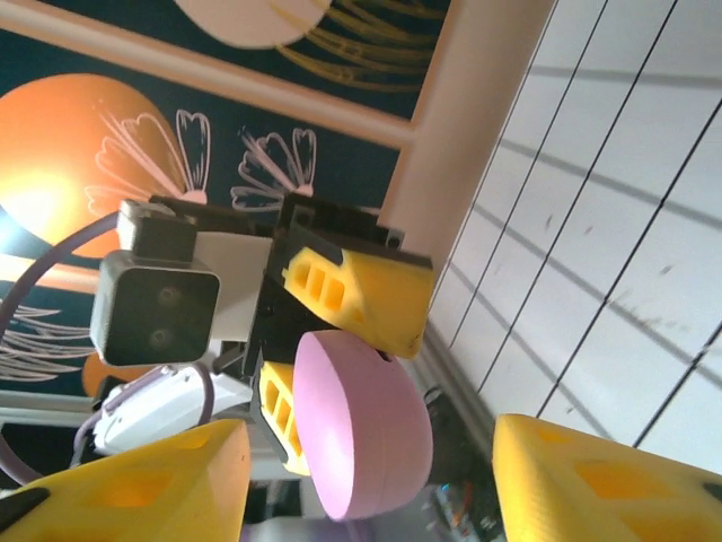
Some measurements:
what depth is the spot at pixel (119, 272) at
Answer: 6.4 in
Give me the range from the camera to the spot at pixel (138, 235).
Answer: 6.8 in
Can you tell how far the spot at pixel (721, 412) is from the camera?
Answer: 12.5 in
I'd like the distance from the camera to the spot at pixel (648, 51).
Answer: 17.0 in
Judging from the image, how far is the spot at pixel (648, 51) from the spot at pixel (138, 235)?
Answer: 19.5 in
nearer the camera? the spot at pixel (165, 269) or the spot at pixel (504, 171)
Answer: the spot at pixel (165, 269)
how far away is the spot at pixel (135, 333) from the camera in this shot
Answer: 6.7 in
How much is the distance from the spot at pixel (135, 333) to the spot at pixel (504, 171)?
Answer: 22.2 in
